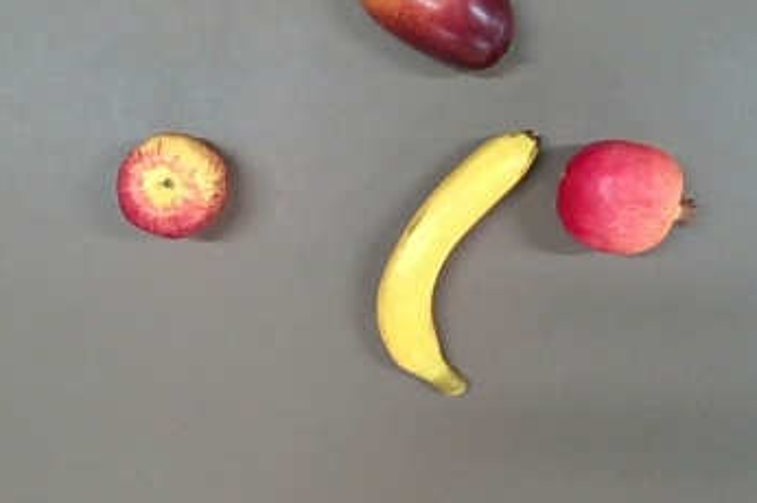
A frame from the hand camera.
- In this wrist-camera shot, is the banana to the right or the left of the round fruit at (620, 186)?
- Left.
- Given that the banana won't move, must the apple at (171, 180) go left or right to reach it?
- Right.
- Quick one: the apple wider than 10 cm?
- No.
